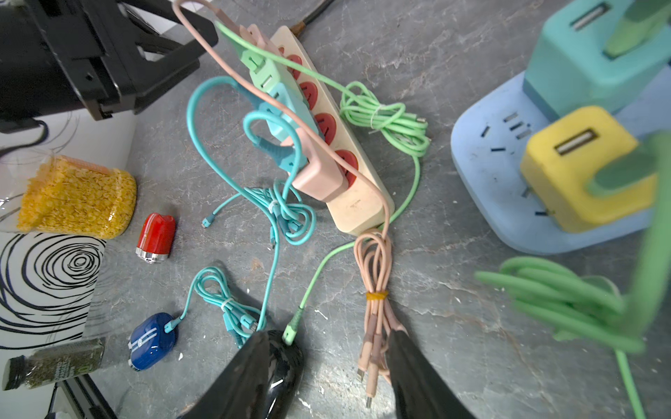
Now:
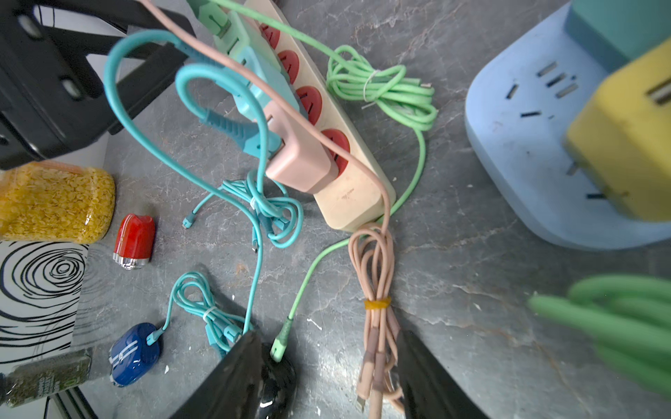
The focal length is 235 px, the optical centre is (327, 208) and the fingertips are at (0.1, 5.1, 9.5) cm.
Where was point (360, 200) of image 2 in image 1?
[365, 209]
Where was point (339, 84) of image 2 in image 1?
[351, 113]
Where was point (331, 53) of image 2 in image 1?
[343, 90]
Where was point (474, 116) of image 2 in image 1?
[456, 148]
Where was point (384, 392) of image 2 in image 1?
[380, 368]
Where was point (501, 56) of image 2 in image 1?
[478, 104]
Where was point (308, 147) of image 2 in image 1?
[326, 165]
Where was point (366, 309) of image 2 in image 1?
[367, 300]
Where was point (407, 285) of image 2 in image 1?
[402, 282]
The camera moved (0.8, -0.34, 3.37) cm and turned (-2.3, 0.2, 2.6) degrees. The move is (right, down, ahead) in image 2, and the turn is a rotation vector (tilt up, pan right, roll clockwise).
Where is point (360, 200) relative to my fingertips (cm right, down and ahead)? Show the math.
Same point in image 1: (365, 209)
Lens distortion: small
Without the rotation = (365, 209) rotated by (2.3, -0.2, -2.6) degrees = (364, 198)
Shift in x = 364 - 360 = 4 px, too small to triangulate
Depth by eye ≈ 15.0 cm
Right of the camera = (x - centre x) × depth / focal length = (360 - 327) × 15.0 / 235 = 2.1 cm
Down from the camera = (y - centre y) × depth / focal length = (200 - 208) × 15.0 / 235 = -0.5 cm
From the fingertips = (right, down, depth) - fingertips = (2.1, -0.5, 15.0) - (0.1, 5.1, 9.5) = (2.0, -5.6, 5.5) cm
Between the fingers? no
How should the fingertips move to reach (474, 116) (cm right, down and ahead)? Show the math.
Same point in image 1: (456, 148)
Lens distortion: small
Without the rotation = (456, 148) rotated by (2.3, -0.2, -2.6) degrees = (453, 132)
Shift in x = 453 - 474 = -21 px
Pixels from centre = 453 - 327 = 126 px
Depth = (focal length × move right - pixels from centre × move ahead) / shift = (235 × 0.8 - 126 × 3.37) / (-21) = (188 - 424.62) / (-21) = -236.62 / (-21) = 11.3 cm
Right of the camera ≈ 7.0 cm
Down from the camera ≈ -4.1 cm
From the fingertips = (right, down, depth) - fingertips = (7.0, -4.1, 11.3) - (0.1, 5.1, 9.5) = (6.9, -9.2, 1.8) cm
Between the fingers? no
